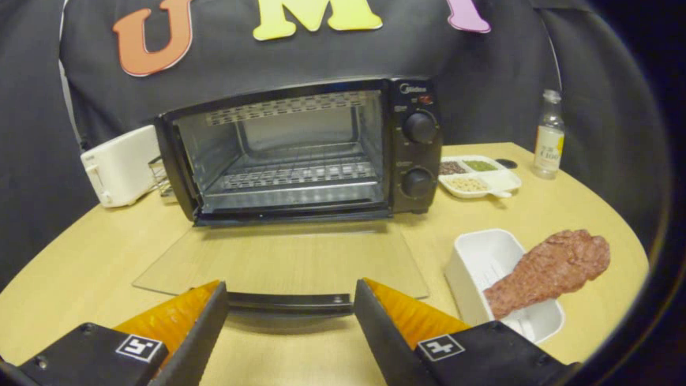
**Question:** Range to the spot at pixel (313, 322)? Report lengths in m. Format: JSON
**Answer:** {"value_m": 0.195}

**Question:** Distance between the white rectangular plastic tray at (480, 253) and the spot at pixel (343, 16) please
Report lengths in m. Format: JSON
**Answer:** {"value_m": 0.714}

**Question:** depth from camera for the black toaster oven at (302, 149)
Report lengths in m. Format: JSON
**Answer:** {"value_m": 0.511}

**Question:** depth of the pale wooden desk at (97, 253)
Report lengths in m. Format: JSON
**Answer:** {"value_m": 0.262}

